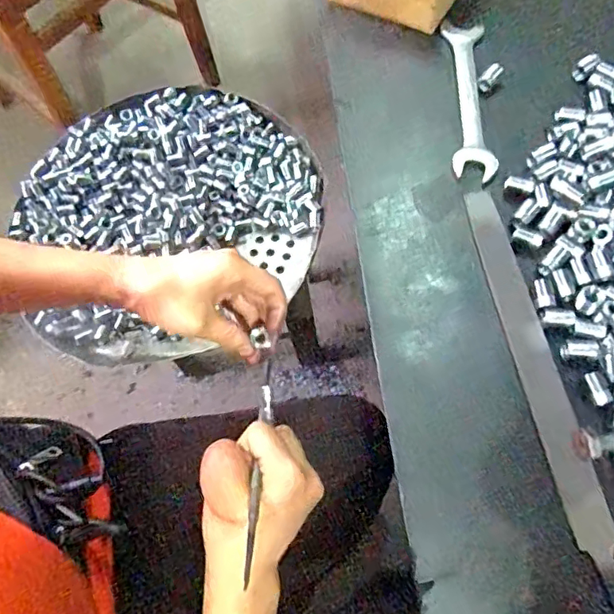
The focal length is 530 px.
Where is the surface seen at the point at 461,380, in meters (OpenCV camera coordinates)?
(0.103, 0.049, 0.354)

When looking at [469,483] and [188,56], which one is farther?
[188,56]

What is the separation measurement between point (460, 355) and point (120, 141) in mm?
542

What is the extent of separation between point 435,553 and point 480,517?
0.035 m

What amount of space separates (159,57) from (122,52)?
0.096 metres

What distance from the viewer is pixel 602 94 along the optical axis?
17.01 inches

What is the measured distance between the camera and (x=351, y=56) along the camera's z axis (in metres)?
0.557

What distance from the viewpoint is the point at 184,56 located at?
1.461m

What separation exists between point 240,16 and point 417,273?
4.764 feet

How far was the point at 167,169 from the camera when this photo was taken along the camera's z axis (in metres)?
0.672

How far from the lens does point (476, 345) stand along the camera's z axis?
0.357m

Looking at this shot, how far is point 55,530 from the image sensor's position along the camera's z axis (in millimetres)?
390

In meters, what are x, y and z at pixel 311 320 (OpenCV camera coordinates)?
(0.008, 0.025, 1.002)

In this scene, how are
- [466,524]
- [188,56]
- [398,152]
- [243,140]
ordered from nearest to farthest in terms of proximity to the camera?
[466,524] < [398,152] < [243,140] < [188,56]

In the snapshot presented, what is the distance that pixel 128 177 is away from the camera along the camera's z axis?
677 millimetres

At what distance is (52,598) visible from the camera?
37.0 centimetres

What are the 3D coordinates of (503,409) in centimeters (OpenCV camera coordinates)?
(12.8, 6.7, 34.4)

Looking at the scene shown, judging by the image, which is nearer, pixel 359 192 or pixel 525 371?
pixel 525 371

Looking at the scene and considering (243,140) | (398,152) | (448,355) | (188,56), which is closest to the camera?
(448,355)

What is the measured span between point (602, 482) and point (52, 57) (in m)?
1.544

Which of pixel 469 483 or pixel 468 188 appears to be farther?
pixel 468 188

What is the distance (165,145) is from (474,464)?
1.818 feet

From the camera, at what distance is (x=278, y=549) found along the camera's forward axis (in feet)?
1.133
